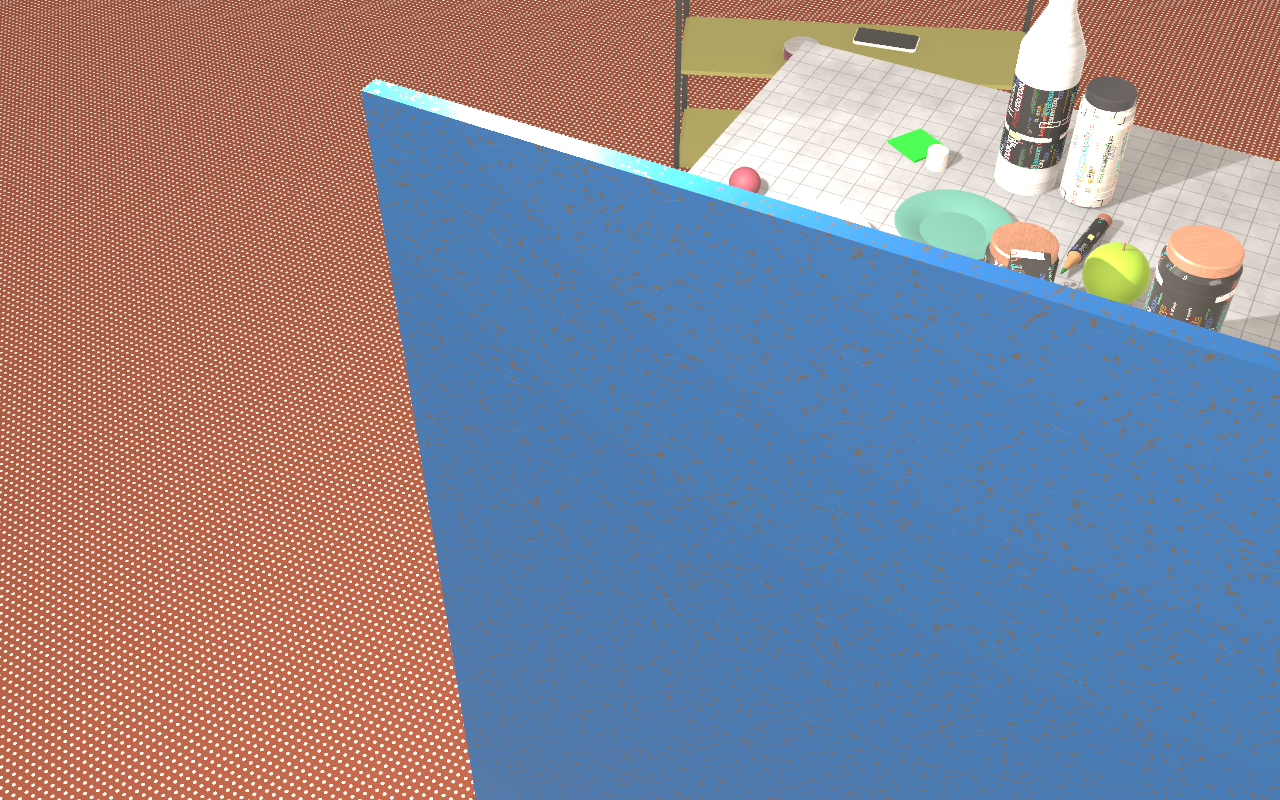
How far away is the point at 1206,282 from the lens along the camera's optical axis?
1.421 m

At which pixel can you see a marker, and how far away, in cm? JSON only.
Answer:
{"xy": [1087, 241], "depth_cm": 165.5}

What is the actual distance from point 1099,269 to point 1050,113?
226mm

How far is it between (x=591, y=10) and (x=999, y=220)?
2481 mm

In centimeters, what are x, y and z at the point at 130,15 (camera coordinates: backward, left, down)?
(-393.5, 143.2, -108.0)

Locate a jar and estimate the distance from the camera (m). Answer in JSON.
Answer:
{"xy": [1197, 276], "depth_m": 1.423}

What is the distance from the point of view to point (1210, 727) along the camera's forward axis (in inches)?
44.01

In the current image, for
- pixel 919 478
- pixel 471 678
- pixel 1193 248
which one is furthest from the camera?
pixel 471 678

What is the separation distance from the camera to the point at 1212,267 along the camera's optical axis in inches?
55.56

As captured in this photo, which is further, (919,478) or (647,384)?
(647,384)

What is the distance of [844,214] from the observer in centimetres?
168.9

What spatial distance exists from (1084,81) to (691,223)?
292.2 cm

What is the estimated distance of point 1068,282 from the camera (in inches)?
63.79

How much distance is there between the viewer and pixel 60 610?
7.930 ft

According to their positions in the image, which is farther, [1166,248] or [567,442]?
[1166,248]

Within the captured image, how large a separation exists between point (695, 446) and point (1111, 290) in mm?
612

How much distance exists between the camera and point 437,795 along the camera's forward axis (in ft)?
7.071

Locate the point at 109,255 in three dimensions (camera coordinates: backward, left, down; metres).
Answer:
(-3.140, 1.189, -0.324)

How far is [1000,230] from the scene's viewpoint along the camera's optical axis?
1499mm
